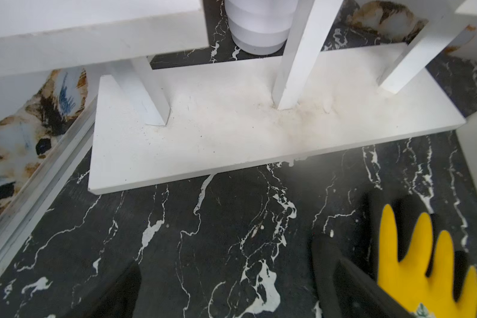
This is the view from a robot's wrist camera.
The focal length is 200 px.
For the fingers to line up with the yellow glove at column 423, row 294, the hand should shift 15.4 centimetres right.
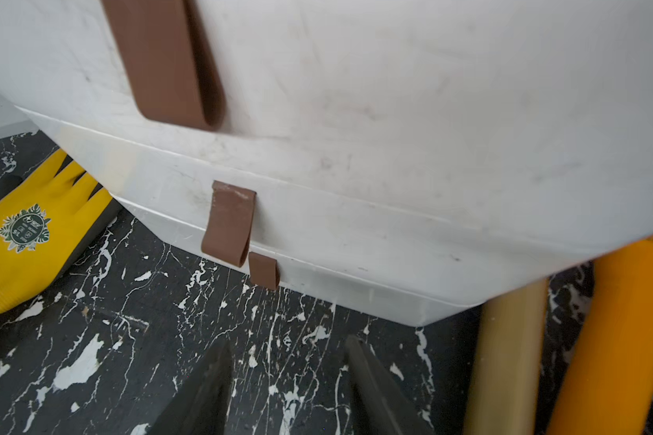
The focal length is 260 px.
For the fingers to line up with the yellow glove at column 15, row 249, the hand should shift 25.3 centimetres left.
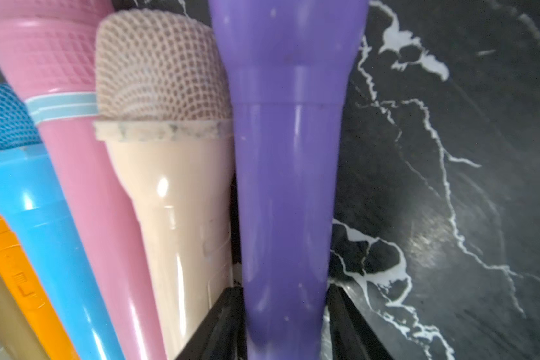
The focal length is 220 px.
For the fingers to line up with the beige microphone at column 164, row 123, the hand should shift 4.1 centimetres left.
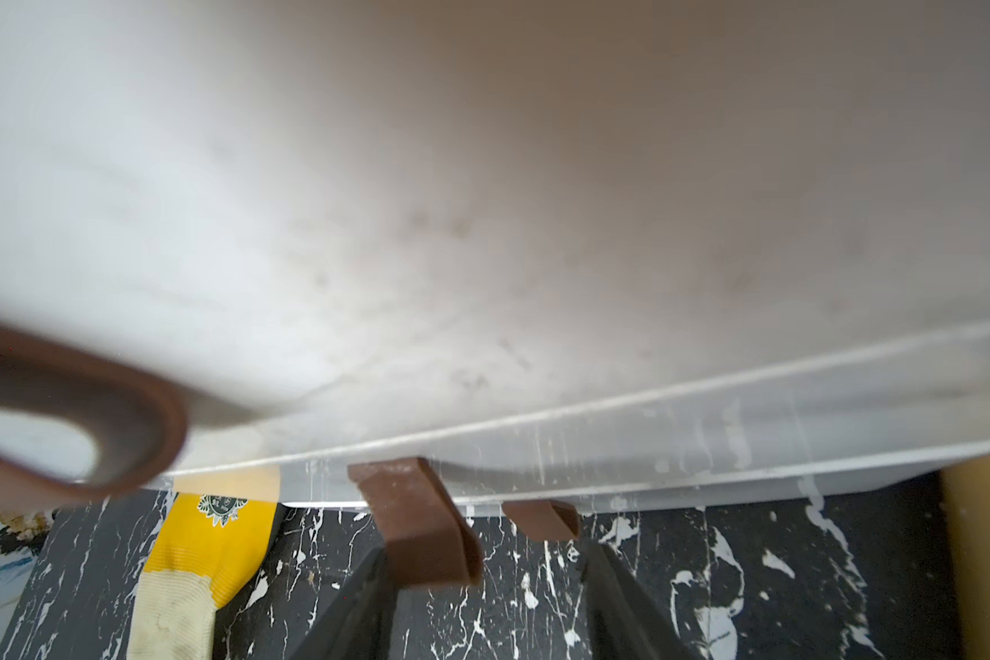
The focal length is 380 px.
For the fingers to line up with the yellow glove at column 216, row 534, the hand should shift 20.4 centimetres left.
